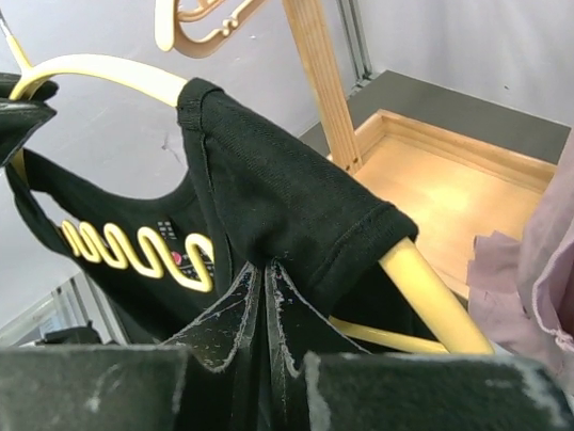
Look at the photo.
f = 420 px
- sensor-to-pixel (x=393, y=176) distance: 71cm
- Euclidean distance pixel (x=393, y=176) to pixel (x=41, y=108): 57cm
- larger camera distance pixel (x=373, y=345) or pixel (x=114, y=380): pixel (x=373, y=345)
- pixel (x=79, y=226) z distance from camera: 31cm
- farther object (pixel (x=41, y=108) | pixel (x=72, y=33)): pixel (x=72, y=33)
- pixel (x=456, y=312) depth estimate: 11cm
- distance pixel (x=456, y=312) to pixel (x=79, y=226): 28cm
